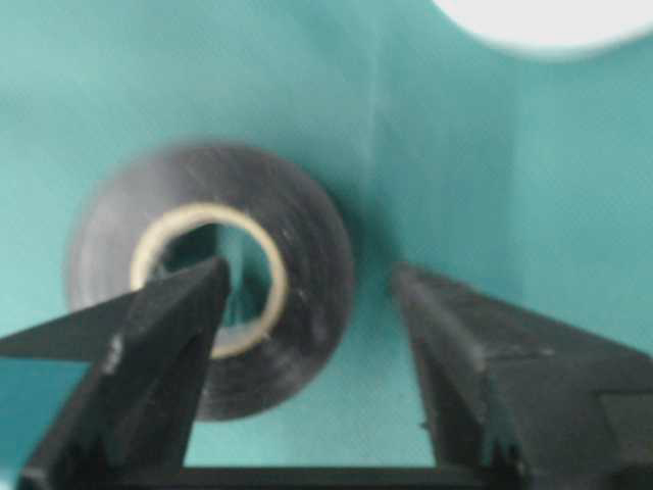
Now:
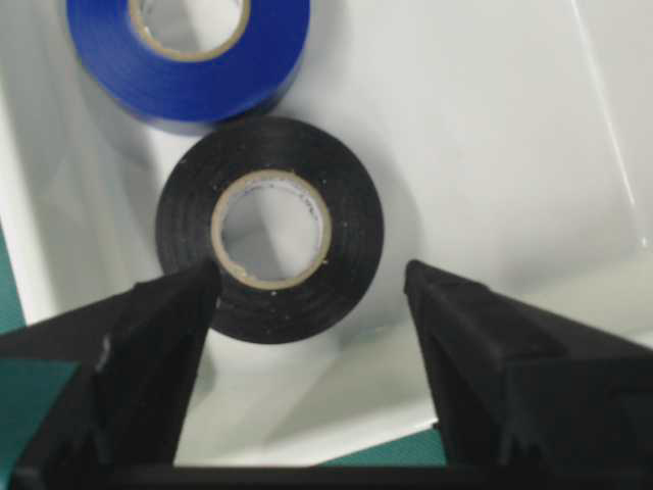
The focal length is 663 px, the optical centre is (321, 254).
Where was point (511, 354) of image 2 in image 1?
on the gripper
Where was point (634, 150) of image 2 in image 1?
out of view
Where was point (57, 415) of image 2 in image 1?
on the gripper
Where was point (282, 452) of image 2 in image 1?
out of view
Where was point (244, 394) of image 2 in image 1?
out of view
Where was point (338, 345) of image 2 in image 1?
out of view
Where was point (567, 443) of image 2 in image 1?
on the gripper
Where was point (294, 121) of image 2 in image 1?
out of view
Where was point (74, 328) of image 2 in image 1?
on the gripper
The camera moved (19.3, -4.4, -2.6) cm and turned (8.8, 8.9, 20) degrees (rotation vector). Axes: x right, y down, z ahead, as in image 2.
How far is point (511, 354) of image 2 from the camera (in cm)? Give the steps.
Match in image 1: it moves with the camera, so can't triangulate
Depth ≈ 9.3 cm
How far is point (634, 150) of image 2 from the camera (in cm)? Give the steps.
Match in image 1: out of view, so can't triangulate
Depth ≈ 23.7 cm
